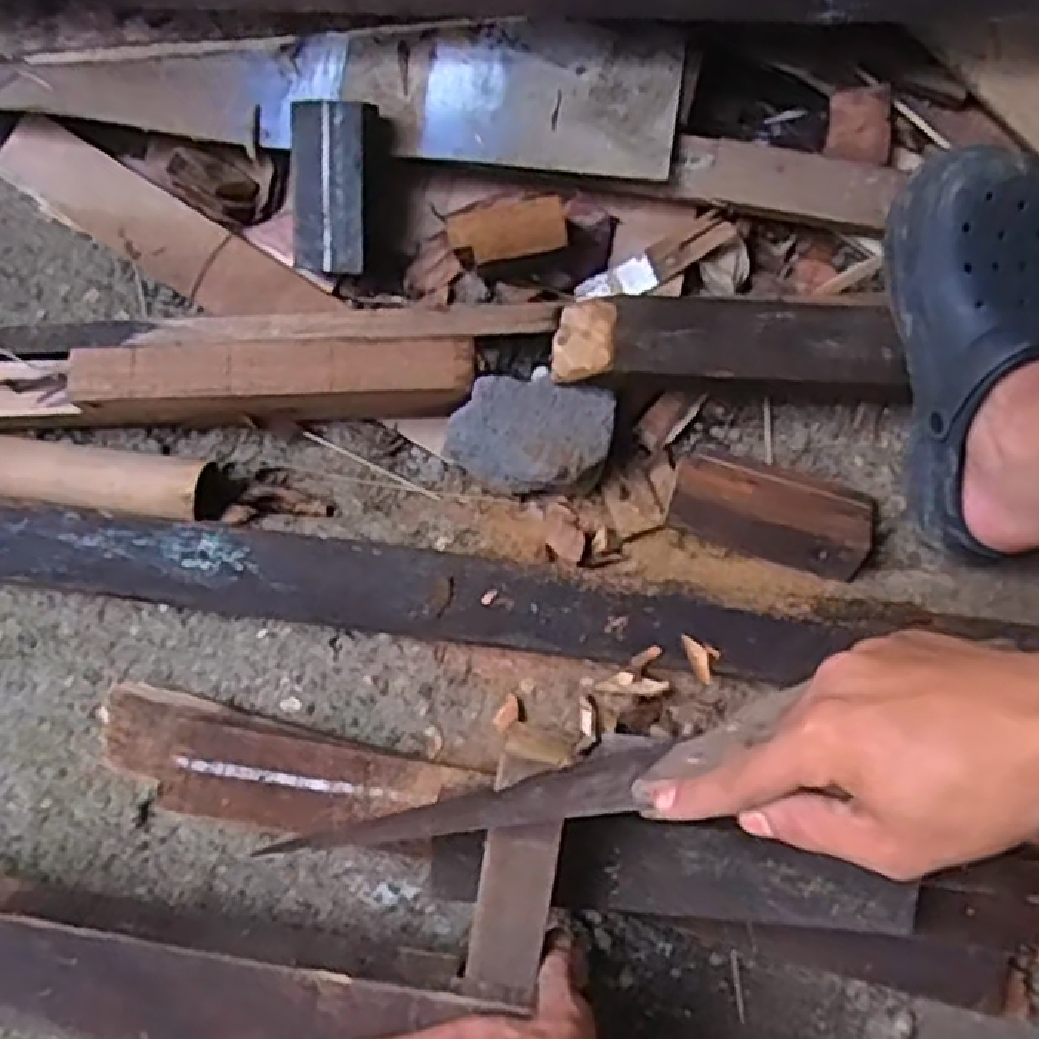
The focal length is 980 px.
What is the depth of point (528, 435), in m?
0.669
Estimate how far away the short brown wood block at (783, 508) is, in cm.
71.0
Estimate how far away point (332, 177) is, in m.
0.690
